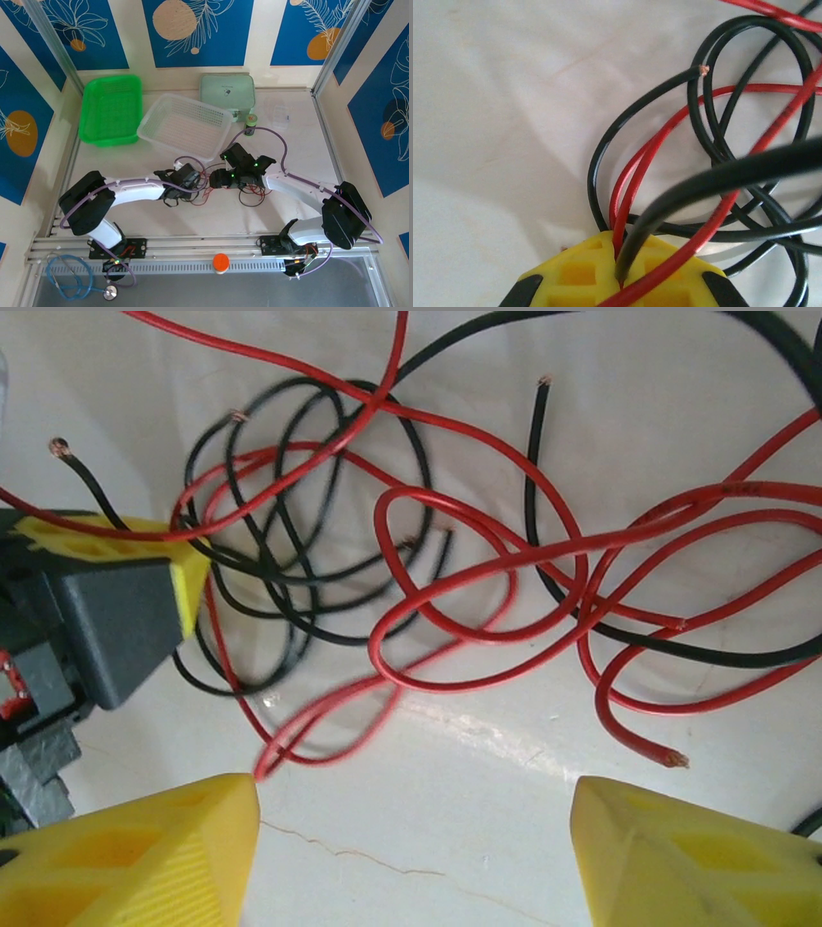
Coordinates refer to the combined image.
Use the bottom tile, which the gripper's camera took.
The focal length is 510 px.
The point at (181,654) — depth? A rough figure will do. Say it as you would aloud.
twenty-three centimetres
Distance from camera: which is greater, the point at (54,428) or the point at (458,605)?
the point at (54,428)
which one closer to camera, the point at (588,803) or the point at (390,488)?
the point at (588,803)
